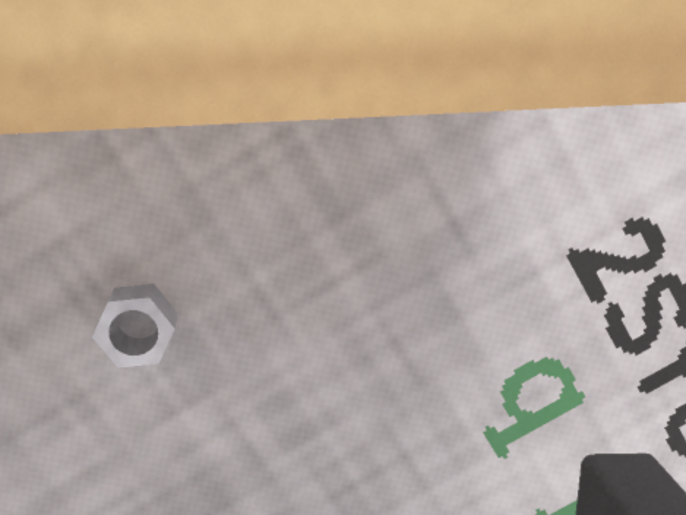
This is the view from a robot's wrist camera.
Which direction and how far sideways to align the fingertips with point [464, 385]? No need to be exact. 0.04 metres right.
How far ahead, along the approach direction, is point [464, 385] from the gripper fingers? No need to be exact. 0.01 metres.
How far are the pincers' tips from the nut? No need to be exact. 0.02 metres.
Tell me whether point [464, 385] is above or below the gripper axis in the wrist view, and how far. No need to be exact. 0.01 metres up.
